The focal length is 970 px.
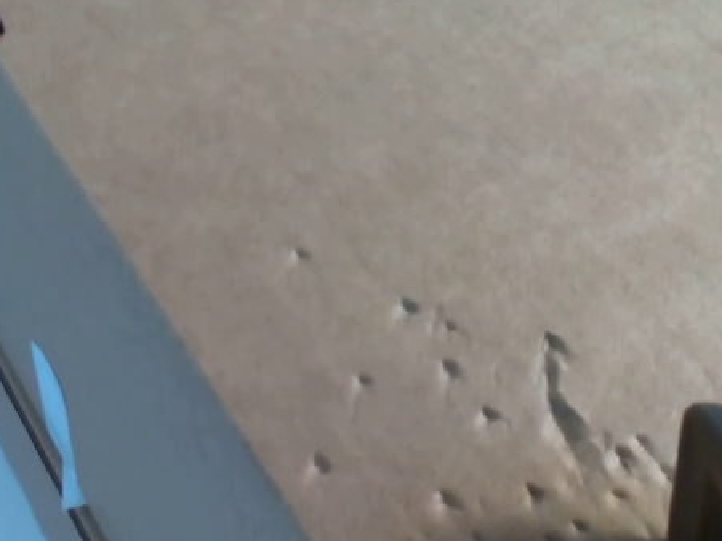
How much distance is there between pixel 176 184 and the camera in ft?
0.442

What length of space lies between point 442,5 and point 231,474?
0.294 feet

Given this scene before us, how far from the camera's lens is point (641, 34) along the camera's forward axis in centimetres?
17.2

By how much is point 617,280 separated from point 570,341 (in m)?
0.014

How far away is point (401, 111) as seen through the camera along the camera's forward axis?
0.150 metres

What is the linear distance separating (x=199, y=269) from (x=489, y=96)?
0.058 metres

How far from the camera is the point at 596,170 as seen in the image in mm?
149

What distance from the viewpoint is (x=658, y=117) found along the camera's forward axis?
0.522 feet

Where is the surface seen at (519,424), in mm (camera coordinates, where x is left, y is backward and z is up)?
(-20, -120, -19)

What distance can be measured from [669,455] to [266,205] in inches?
2.45

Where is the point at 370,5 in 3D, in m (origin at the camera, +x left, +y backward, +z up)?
(-0.002, -0.165, 0.045)

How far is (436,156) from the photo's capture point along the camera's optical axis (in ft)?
0.477

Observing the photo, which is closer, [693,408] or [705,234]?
[693,408]

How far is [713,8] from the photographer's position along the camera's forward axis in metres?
0.180

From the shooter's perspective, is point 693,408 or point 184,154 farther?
point 184,154

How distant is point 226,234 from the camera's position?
0.131 m

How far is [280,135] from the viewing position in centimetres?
14.3

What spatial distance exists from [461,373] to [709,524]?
0.114ft

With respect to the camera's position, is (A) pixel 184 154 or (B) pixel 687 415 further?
(A) pixel 184 154

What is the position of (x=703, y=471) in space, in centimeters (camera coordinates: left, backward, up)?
(-3.7, -10.5, -2.2)

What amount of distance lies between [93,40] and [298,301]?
5.6cm
